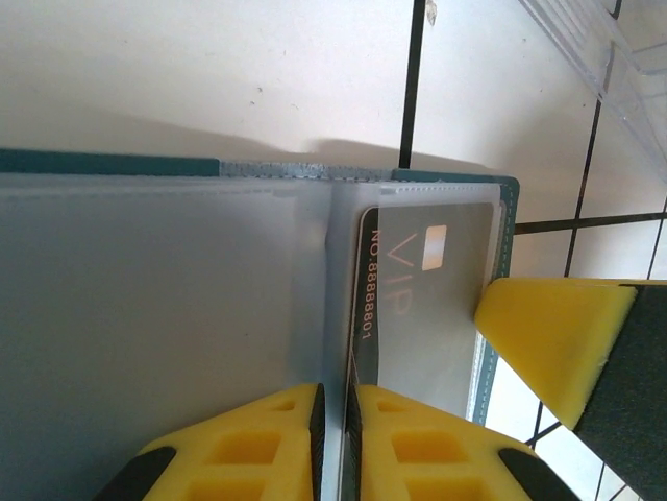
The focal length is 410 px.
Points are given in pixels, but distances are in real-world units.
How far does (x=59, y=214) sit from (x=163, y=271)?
17 mm

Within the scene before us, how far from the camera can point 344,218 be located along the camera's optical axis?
0.090 meters

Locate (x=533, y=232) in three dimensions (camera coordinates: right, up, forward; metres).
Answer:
(0.072, 0.007, 0.147)

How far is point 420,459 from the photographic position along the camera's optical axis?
0.234 ft

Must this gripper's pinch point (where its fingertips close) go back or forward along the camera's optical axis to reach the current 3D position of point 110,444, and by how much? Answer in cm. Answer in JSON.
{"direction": "back", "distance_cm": 2.6}

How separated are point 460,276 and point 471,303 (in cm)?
1.2

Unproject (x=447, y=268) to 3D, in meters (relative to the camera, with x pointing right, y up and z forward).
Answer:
(0.032, -0.004, 0.114)

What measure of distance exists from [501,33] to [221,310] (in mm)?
106

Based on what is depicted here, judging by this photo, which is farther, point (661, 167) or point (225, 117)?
point (661, 167)

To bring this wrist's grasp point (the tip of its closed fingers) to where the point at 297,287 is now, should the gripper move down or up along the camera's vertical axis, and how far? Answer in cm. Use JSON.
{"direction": "up", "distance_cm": 2.7}

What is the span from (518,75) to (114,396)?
13.2 cm

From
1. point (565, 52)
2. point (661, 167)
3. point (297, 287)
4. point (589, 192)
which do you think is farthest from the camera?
point (661, 167)

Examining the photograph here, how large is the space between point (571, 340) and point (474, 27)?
0.272ft

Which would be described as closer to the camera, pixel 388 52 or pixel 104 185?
pixel 104 185

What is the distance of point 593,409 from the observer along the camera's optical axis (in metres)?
0.092

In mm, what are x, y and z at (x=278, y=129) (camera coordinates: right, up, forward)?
(-11, 25, 82)

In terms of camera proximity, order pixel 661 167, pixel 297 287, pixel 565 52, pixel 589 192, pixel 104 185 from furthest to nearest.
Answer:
pixel 661 167 → pixel 589 192 → pixel 565 52 → pixel 297 287 → pixel 104 185

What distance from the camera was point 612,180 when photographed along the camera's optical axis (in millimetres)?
175

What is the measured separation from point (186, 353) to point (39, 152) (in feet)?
0.131

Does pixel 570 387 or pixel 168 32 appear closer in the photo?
pixel 168 32

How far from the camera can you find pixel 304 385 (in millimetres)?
88

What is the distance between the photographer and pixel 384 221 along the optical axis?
96mm

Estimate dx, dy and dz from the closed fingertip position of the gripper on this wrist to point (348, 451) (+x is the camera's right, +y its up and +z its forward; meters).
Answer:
(0.003, -0.013, 0.004)

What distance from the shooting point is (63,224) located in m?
0.060

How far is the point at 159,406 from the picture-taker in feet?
0.240

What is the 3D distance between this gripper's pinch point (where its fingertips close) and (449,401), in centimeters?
5.0

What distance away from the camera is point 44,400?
61 mm
